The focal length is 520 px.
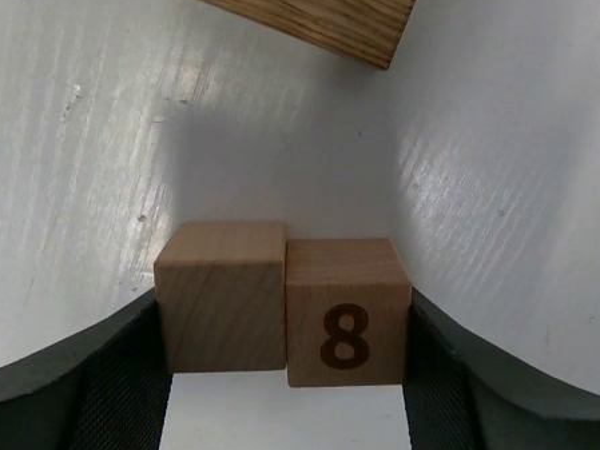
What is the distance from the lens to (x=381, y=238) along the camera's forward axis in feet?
0.486

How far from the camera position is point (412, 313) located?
0.403 ft

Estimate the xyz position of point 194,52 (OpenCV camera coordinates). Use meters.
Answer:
(-0.027, -0.043, 0.133)

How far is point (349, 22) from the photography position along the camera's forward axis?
118 millimetres

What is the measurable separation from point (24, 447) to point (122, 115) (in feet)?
0.296

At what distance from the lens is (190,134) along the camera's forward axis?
0.456ft

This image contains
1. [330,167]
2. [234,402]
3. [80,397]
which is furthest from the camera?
[234,402]

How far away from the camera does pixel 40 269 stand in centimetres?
15.0

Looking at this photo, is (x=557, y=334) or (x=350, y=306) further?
(x=557, y=334)

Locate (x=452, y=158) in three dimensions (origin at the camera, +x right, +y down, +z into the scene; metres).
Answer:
(0.041, -0.018, 0.142)

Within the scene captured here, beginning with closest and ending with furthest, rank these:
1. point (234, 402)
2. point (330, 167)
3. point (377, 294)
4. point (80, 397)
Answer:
point (80, 397)
point (377, 294)
point (330, 167)
point (234, 402)

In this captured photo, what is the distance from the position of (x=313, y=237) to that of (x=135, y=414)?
0.215 feet

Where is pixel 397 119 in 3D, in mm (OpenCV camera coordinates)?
(26, -28, 138)

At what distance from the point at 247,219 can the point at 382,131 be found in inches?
1.73

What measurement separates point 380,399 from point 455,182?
73mm

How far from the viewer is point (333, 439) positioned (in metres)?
0.170

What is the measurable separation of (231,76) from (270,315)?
6.1 centimetres

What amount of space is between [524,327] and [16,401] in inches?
5.48

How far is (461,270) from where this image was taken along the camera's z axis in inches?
5.98

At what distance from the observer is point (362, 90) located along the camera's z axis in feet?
0.446

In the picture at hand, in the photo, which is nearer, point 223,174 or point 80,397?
point 80,397

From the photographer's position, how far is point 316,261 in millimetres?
134

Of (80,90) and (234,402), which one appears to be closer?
(80,90)
